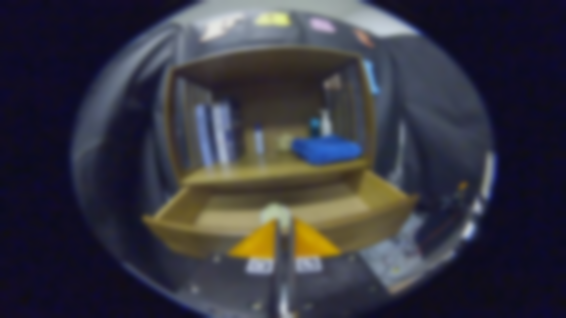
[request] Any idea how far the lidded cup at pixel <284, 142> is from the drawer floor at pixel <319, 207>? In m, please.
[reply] Looks like 0.305 m.
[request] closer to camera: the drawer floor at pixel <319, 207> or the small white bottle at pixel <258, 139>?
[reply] The drawer floor, I think.
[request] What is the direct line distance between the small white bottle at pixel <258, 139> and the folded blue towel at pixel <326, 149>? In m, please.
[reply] Straight line: 0.289 m.
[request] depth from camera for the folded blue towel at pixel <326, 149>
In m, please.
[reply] Looks like 0.368 m.
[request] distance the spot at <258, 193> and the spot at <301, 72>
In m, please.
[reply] They're about 0.551 m apart.
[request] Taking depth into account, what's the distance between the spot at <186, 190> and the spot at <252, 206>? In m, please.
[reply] approx 0.199 m
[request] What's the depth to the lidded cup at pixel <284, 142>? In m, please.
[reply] Around 0.547 m.
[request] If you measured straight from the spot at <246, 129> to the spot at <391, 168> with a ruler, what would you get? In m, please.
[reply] My estimate is 1.123 m.
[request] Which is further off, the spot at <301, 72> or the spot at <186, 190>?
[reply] The spot at <301, 72> is farther.
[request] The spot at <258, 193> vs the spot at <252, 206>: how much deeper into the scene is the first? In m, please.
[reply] The gap is 0.071 m.
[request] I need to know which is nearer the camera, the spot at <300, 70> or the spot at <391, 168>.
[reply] The nearer one is the spot at <300, 70>.
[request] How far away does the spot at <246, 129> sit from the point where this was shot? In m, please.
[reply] Looks like 0.628 m.
